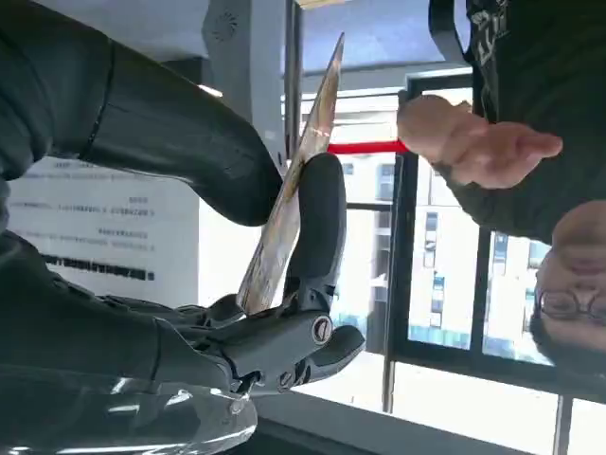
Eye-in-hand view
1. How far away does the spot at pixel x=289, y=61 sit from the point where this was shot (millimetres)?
1598
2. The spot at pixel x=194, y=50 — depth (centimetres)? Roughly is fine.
291
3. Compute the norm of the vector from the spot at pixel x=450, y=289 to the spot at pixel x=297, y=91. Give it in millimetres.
2242
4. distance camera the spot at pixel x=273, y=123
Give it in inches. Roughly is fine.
55
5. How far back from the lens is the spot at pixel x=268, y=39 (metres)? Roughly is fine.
1.36
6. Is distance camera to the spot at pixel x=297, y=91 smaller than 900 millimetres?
no
